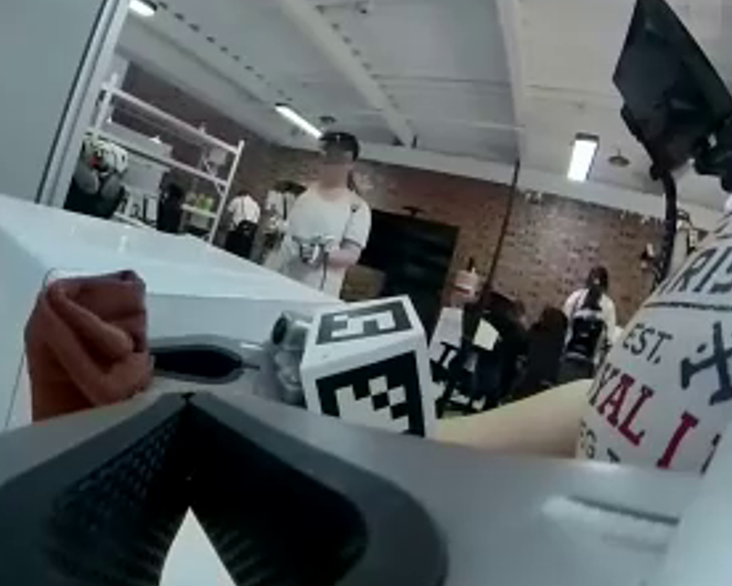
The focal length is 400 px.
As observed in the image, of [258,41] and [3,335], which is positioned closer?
[3,335]

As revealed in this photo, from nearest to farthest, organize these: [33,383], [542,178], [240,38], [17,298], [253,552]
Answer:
[253,552], [33,383], [17,298], [240,38], [542,178]

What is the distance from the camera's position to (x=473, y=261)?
15.547 feet

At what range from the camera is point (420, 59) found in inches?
136.10

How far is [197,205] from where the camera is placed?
4.050 metres

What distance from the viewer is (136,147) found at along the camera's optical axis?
3.435 meters

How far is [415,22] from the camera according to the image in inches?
113.27

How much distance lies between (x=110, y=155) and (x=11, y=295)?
1.986m

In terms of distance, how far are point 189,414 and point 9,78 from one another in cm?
69.9

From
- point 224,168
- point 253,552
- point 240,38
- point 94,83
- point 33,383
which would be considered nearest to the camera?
point 253,552

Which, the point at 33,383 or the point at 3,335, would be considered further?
the point at 3,335

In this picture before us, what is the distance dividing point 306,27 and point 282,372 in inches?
134.28

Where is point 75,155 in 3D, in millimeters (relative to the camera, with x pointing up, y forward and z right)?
(259, 594, -541)

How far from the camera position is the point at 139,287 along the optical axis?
0.214 metres

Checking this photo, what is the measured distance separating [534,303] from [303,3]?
3924mm

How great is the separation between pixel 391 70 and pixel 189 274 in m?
4.041

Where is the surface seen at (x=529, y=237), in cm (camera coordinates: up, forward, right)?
(58.3, 495.8, 190.7)

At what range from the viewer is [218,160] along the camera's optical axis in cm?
403.8

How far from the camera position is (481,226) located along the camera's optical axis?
4.774 m

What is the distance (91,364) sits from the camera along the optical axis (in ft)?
0.570

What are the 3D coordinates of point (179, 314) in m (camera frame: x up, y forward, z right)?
(-0.020, 0.282, -0.136)

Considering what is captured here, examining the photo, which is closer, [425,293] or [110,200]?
[110,200]

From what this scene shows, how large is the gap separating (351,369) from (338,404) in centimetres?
1.9
